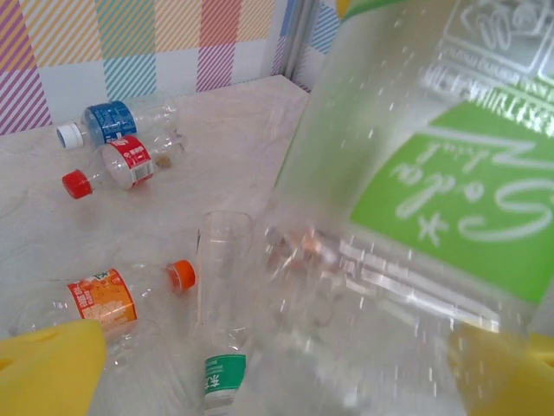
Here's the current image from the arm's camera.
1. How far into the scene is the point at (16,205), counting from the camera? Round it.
0.39 m
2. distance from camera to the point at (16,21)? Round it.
0.40 m
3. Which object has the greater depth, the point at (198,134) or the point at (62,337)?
The point at (198,134)
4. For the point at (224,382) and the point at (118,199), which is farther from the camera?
The point at (118,199)
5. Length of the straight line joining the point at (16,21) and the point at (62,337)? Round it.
0.49 m
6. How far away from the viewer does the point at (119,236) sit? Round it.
0.39 m
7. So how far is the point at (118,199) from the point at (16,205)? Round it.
0.11 m
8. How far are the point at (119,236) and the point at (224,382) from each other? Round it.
0.21 m
